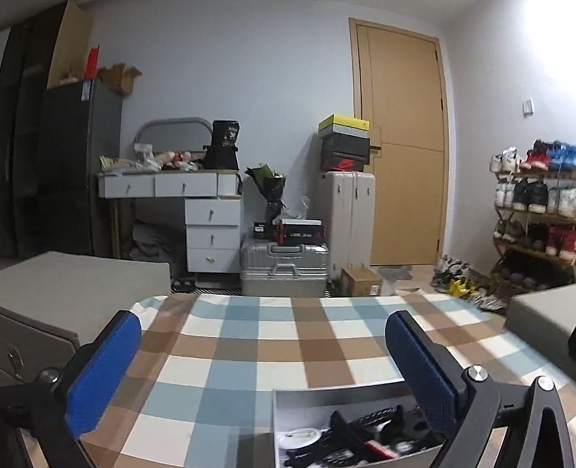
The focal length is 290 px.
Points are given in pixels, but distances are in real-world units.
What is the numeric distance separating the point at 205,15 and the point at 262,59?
67.3 cm

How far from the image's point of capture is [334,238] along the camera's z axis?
5.621ft

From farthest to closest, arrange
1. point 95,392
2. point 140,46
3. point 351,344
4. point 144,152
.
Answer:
point 140,46 → point 144,152 → point 351,344 → point 95,392

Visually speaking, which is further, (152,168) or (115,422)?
(152,168)

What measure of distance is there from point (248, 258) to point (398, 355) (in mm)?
1430

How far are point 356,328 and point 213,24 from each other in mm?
2430

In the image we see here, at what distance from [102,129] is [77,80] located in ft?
1.400

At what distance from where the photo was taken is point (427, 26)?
1.973 metres

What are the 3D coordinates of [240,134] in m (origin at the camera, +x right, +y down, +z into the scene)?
(-0.348, -0.742, 2.035)

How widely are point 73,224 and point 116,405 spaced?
1.847 m

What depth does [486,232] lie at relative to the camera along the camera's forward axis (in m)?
1.832

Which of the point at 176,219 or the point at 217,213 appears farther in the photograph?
the point at 176,219

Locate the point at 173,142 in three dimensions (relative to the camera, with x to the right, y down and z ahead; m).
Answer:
(-0.848, -0.689, 1.955)

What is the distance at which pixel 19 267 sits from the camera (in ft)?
1.544

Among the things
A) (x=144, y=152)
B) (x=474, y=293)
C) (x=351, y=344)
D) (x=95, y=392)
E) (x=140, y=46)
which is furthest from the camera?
(x=140, y=46)

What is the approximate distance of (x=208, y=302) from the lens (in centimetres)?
54.1

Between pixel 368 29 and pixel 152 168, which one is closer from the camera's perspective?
pixel 152 168

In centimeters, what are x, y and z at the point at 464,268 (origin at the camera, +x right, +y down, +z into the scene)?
(131.8, 25.4, 184.3)

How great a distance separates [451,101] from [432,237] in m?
1.258

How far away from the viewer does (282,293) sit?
4.991ft

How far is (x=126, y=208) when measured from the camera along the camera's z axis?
1.961m

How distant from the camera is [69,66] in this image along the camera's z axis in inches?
61.96

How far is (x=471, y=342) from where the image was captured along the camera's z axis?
0.399 meters
